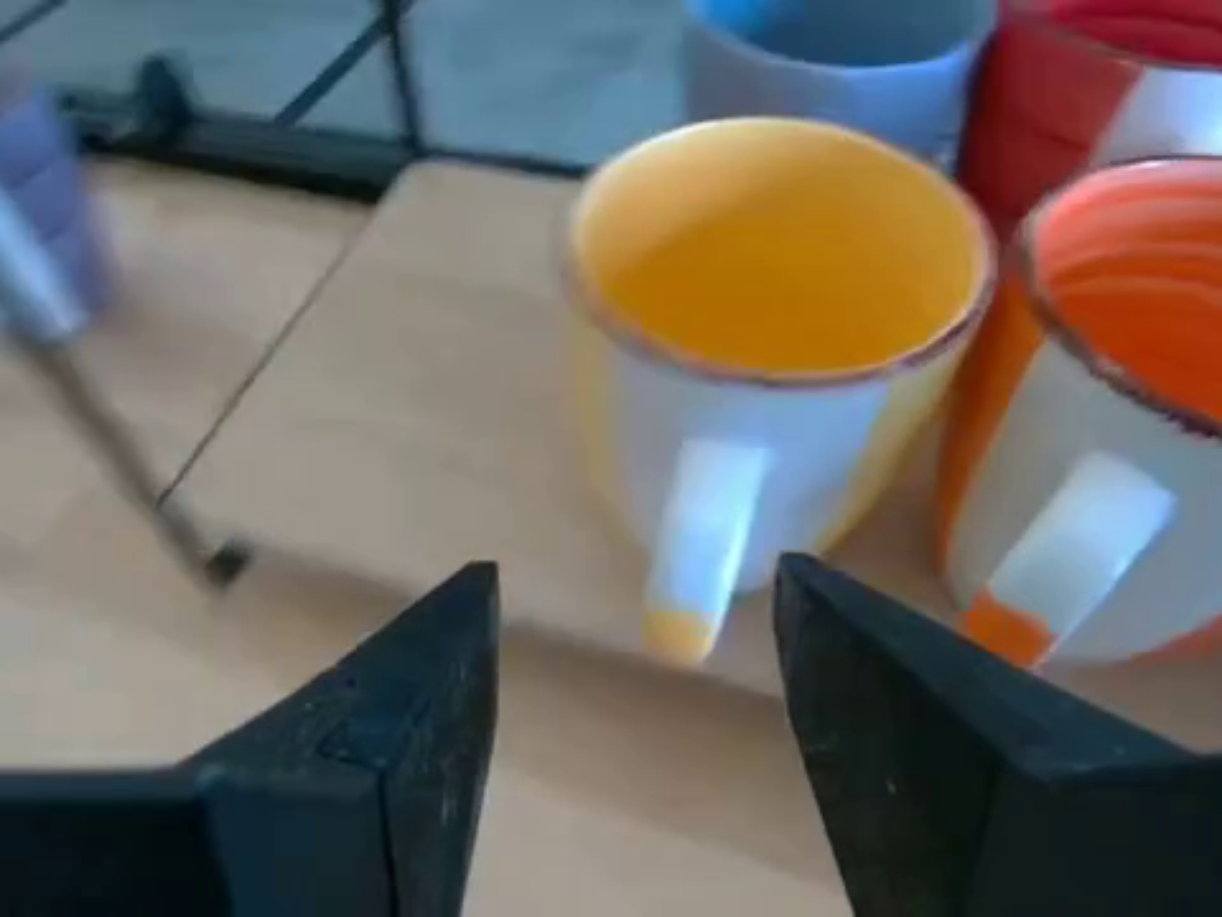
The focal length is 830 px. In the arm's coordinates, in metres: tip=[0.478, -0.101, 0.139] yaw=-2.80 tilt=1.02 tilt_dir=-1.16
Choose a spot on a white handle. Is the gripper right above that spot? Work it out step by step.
White handle: pixel (1101, 520)
Going straight down, the gripper lands at: (654, 864)
Error right in the picture ≈ 0.081 m
Error up in the picture ≈ 0.027 m
Picture right, in the arm's axes = (cos(yaw), sin(yaw)) = (cos(-2.80), sin(-2.80)) = (-0.942, -0.335)
Picture up, in the arm's axes = (-sin(yaw), cos(yaw)) = (0.335, -0.942)
Move = error right × picture right + error up × picture up = 0.081 × (-0.942, -0.335) + 0.027 × (0.335, -0.942) = (-0.067, -0.053) m
Target = tip + move = (0.478, -0.101) + (-0.067, -0.053) = (0.411, -0.154) m
Length of the move = √((-0.067)² + (-0.053)²) = 0.085 m
Lined up (within 0.02 m)? 0.085 ≥ 0.02, so no
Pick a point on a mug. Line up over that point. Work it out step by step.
Mug: pixel (782, 255)
Going straight down, the gripper lands at: (654, 864)
Error right in the picture ≈ 0.039 m
Error up in the picture ≈ 0.104 m
Picture right, in the arm's axes = (cos(yaw), sin(yaw)) = (cos(-2.80), sin(-2.80)) = (-0.942, -0.335)
Picture up, in the arm's axes = (-sin(yaw), cos(yaw)) = (0.335, -0.942)
Move = error right × picture right + error up × picture up = 0.039 × (-0.942, -0.335) + 0.104 × (0.335, -0.942) = (-0.002, -0.111) m
Target = tip + move = (0.478, -0.101) + (-0.002, -0.111) = (0.476, -0.212) m
Length of the move = √((-0.002)² + (-0.111)²) = 0.111 m
Lined up to begin with (within 0.02 m)? 0.111 ≥ 0.02, so no
